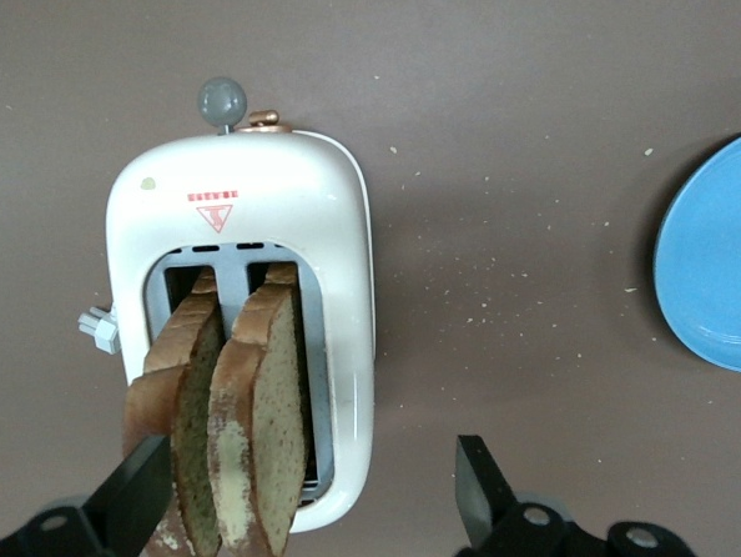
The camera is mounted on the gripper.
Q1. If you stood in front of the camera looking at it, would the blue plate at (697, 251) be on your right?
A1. no

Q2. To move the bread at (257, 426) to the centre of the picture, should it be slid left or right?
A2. right

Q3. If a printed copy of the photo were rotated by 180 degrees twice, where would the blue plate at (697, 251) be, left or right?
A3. right

